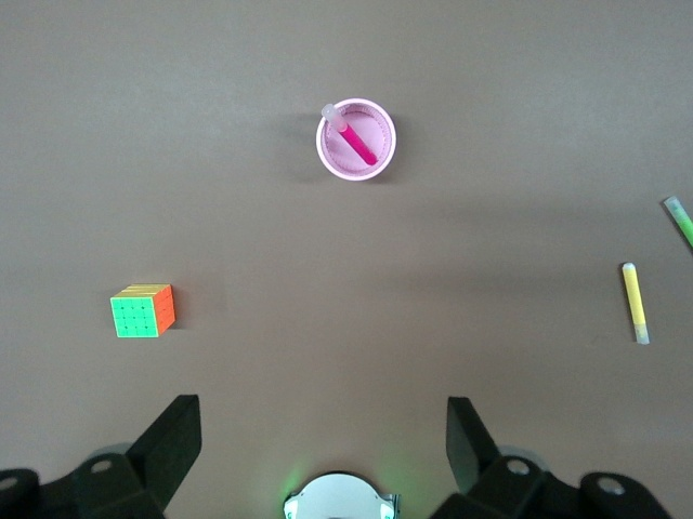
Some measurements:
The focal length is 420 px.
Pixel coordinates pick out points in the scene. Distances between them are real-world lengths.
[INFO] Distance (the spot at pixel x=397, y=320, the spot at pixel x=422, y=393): 13.0 centimetres
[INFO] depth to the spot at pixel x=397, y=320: 62.7 centimetres
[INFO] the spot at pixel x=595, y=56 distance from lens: 52.6 centimetres
